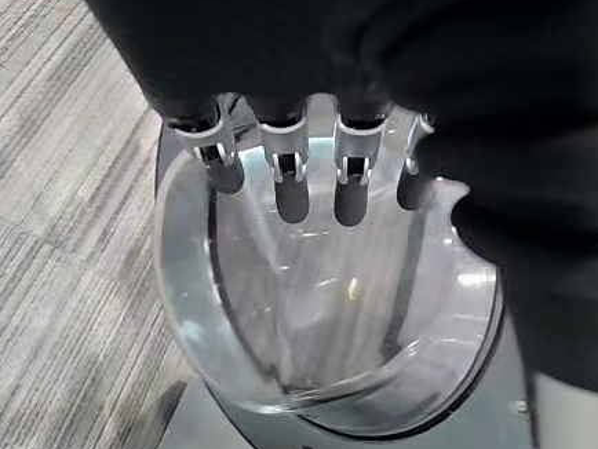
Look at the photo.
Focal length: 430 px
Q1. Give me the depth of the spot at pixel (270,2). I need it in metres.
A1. It's roughly 0.066 metres from the lens.

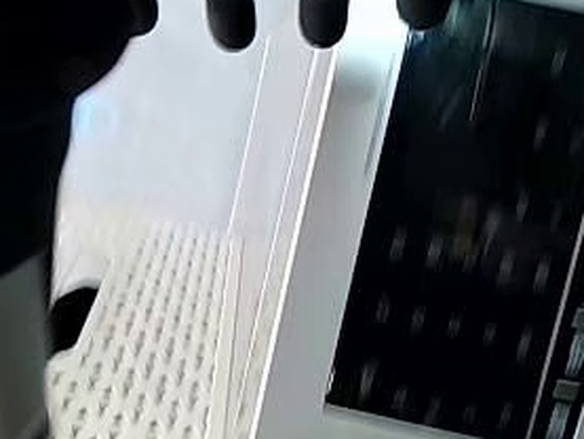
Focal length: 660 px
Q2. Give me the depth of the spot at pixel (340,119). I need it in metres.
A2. It's roughly 0.246 metres from the lens.

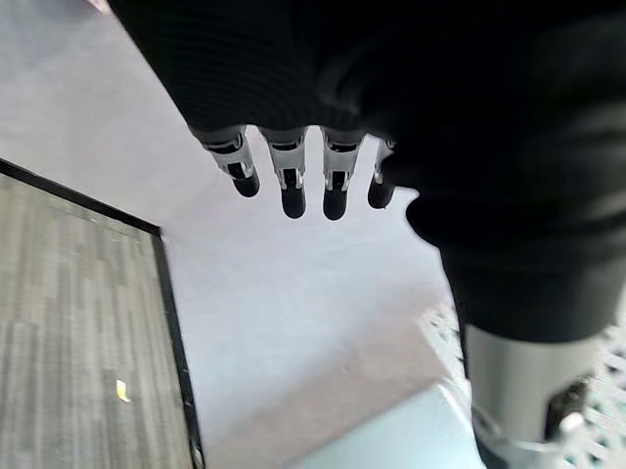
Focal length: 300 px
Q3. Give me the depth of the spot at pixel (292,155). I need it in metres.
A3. It's roughly 0.125 metres from the lens.

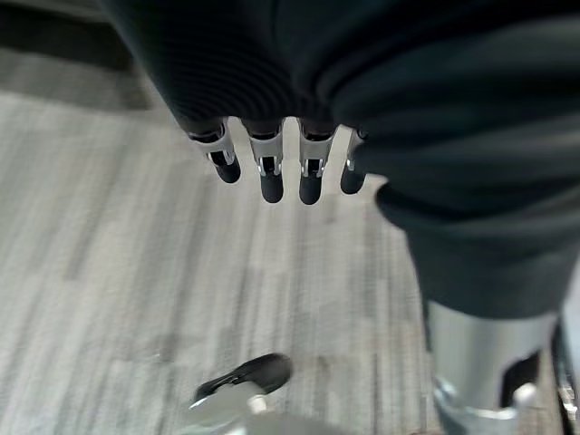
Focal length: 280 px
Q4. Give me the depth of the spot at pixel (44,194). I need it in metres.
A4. It's roughly 0.549 metres from the lens.

